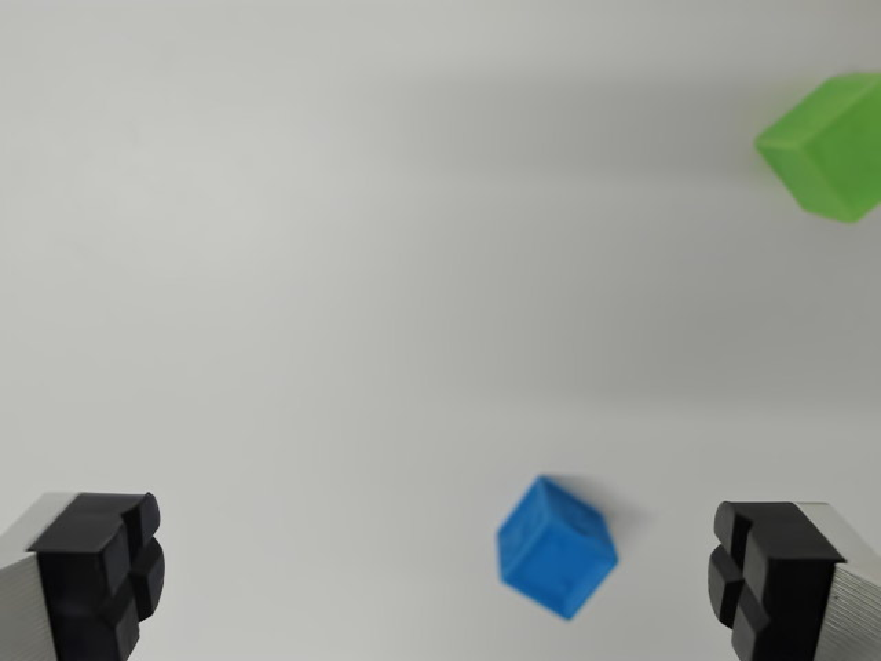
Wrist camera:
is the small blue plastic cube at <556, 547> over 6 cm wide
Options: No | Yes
Yes
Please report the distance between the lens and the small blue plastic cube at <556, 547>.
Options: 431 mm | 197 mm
431 mm
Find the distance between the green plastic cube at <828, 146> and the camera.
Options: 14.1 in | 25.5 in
14.1 in
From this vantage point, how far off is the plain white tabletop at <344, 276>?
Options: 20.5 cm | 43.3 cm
43.3 cm
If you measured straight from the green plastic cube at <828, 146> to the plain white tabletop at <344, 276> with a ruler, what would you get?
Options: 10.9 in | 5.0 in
10.9 in
